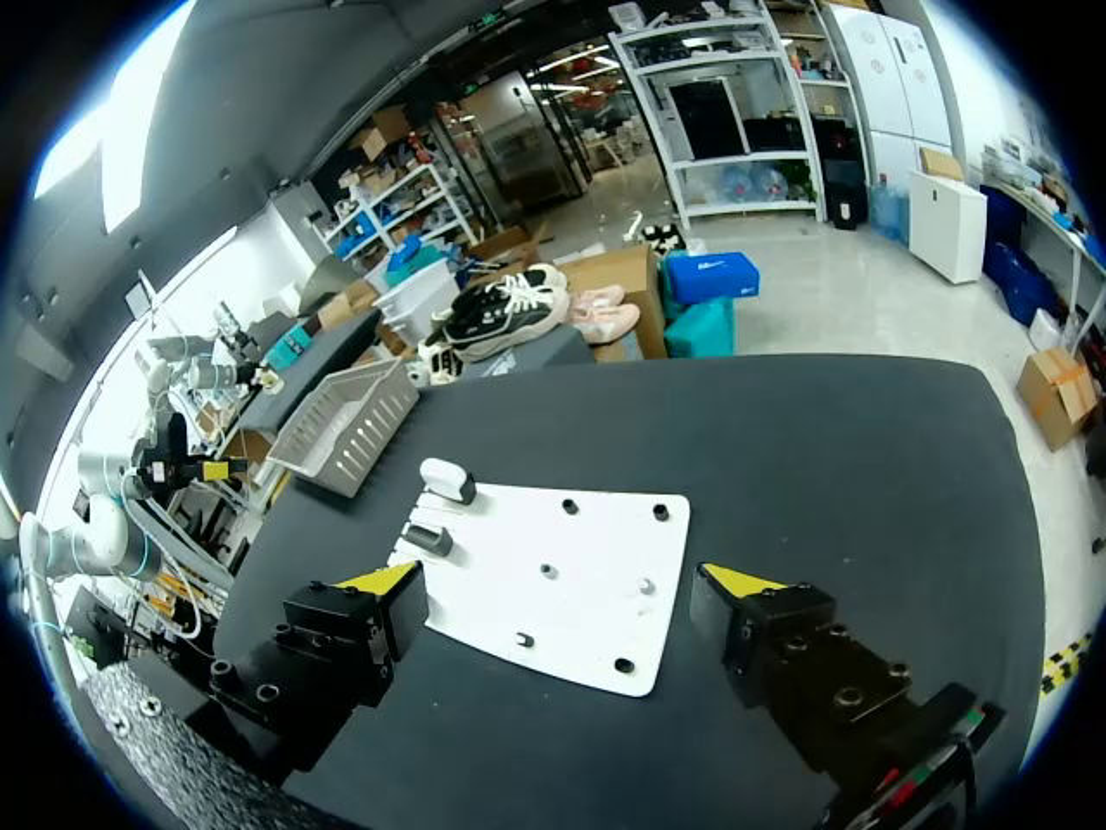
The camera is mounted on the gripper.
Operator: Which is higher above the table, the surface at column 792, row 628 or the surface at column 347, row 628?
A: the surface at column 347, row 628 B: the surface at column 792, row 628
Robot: A
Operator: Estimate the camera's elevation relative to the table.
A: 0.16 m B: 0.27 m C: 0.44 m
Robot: B
